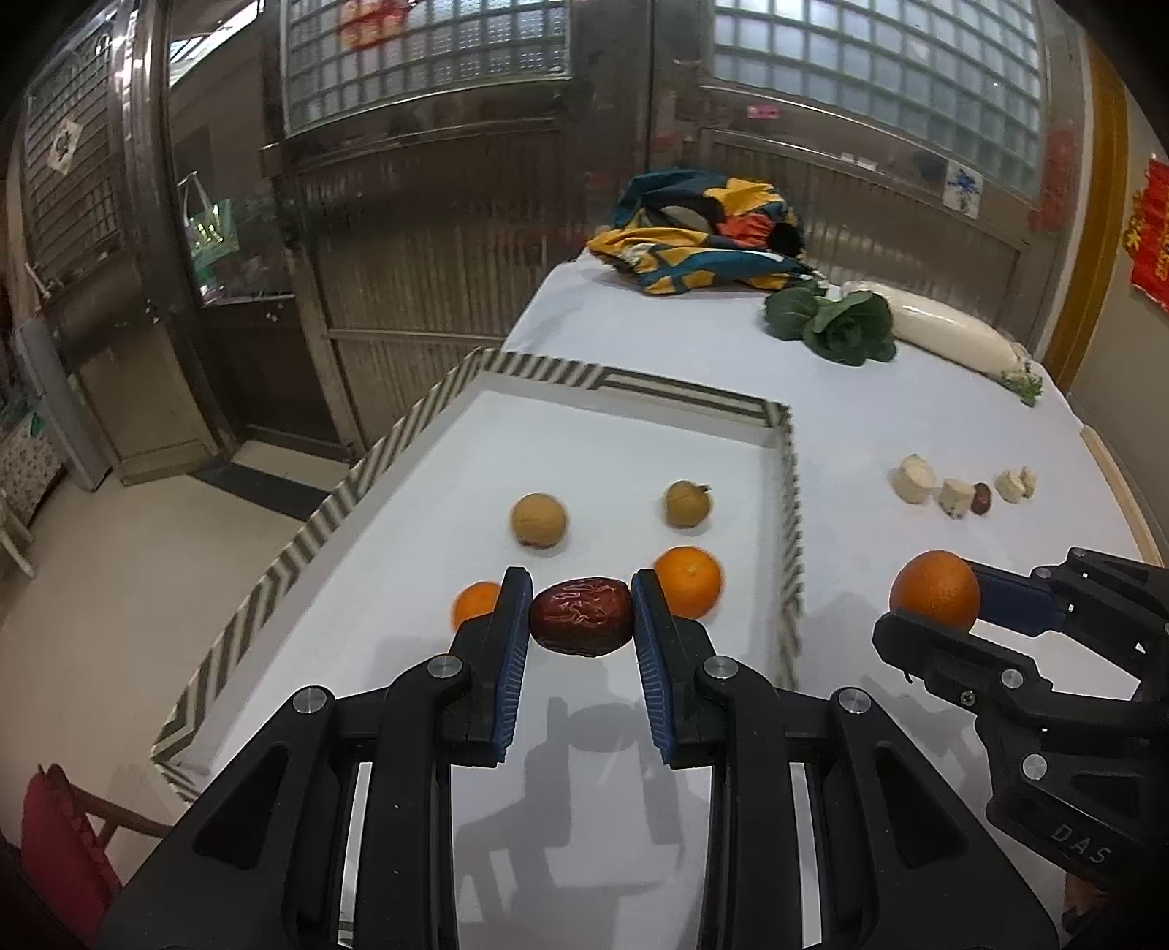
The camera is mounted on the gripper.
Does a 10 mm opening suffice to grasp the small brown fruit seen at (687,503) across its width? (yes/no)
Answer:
No
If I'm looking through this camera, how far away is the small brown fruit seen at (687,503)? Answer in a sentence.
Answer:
It's roughly 227 mm from the lens.
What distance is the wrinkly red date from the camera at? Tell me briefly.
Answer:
Depth: 108 mm.
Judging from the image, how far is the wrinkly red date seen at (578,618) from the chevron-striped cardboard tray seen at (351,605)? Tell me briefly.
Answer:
Best guess: 147 mm.
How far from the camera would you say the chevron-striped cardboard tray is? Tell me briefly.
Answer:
About 198 mm.
